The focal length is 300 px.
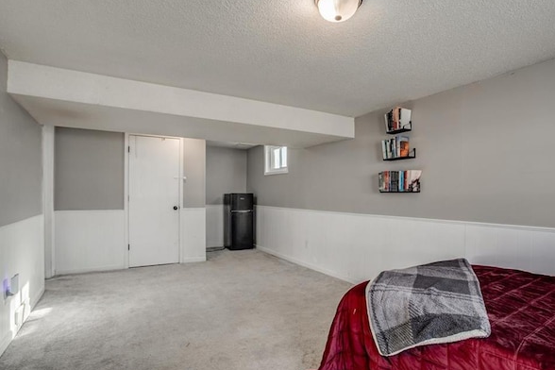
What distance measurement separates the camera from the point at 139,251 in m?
4.81

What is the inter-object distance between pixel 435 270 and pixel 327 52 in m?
1.76

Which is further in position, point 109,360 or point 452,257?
point 452,257

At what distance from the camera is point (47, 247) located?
13.7 ft

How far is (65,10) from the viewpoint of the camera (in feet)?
5.78

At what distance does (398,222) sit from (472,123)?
1.26 metres

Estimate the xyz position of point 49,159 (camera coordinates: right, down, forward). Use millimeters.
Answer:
(-3154, -344, 4161)

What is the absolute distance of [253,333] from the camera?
2.49 metres

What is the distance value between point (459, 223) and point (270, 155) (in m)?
3.96

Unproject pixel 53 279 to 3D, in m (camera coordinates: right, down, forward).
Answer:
(-3.04, 1.29, 4.05)

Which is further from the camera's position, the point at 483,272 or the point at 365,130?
the point at 365,130

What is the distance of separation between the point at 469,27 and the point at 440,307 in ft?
5.59

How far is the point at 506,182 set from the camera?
2546 millimetres

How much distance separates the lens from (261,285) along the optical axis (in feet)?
12.6

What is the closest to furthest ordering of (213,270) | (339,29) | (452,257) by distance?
(339,29) → (452,257) → (213,270)

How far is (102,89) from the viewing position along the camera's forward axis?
2644 mm

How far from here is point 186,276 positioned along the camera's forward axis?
14.1ft

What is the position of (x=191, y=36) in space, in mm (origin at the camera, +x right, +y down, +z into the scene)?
(-577, -994, 2022)

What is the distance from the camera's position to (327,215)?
448cm

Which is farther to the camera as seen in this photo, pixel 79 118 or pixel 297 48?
pixel 79 118

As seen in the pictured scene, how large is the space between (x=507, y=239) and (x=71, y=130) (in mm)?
5478

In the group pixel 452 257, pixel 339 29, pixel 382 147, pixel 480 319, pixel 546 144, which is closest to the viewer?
pixel 480 319

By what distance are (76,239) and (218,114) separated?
3.10 meters
